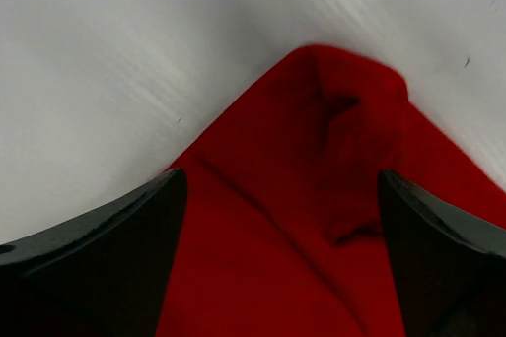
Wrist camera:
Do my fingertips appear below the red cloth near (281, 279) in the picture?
No.

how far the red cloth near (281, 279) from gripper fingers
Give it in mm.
Distance is 80 millimeters.

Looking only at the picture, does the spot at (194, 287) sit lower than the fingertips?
Yes.

